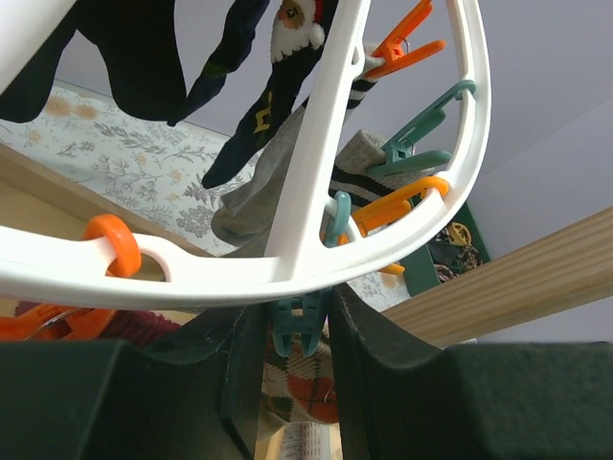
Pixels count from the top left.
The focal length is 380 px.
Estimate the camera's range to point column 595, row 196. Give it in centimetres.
74.2 centimetres.
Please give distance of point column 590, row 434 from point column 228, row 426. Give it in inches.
2.4 inches.
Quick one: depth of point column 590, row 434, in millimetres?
29 millimetres.
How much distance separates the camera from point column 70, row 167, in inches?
20.3 inches.
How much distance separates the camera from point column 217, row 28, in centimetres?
53.0 centimetres.
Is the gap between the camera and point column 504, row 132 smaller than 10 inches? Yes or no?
No.
